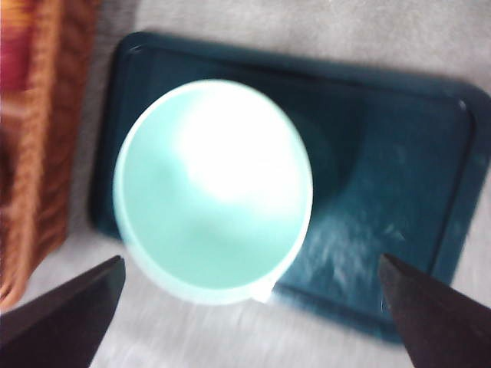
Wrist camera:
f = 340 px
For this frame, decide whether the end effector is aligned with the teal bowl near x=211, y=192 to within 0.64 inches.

No.

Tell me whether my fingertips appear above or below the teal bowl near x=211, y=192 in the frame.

Below.

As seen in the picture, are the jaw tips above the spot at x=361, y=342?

Yes.

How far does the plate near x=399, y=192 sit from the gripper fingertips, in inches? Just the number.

5.1

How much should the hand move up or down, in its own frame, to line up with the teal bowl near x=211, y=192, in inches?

1.0 down

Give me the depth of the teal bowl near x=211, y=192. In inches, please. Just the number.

9.8

